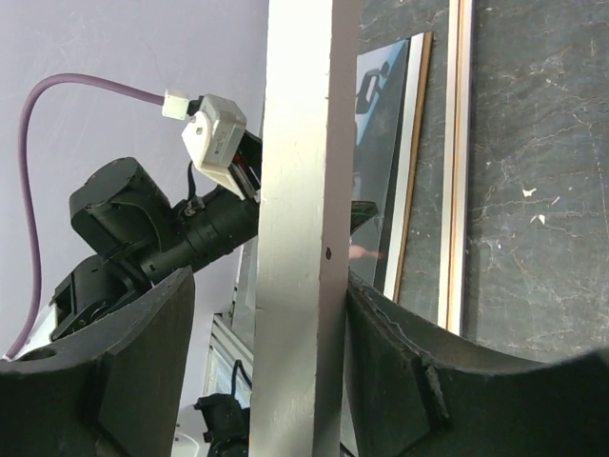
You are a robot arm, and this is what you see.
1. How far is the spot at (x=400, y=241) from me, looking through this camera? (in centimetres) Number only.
47
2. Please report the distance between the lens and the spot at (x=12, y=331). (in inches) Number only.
26
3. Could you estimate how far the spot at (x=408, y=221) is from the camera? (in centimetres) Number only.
46
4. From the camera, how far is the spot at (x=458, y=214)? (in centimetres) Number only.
41
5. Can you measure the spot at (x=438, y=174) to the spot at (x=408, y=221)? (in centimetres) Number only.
6
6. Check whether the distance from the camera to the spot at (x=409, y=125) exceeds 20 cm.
yes
